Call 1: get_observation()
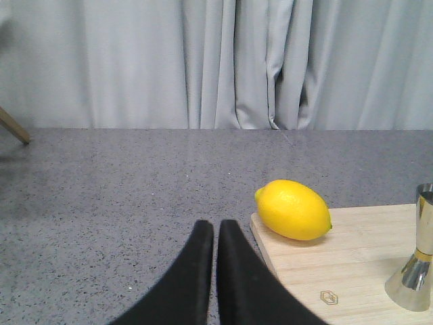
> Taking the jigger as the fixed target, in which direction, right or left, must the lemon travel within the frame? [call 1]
right
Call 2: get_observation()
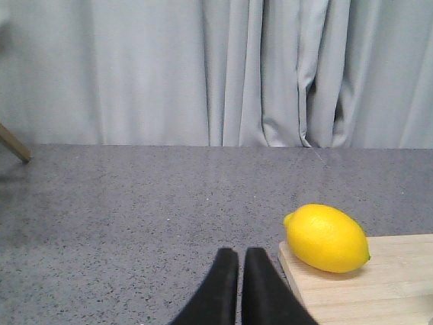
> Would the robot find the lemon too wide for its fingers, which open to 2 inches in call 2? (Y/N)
Y
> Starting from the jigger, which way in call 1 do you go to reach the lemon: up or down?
up
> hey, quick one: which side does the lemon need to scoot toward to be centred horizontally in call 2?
left
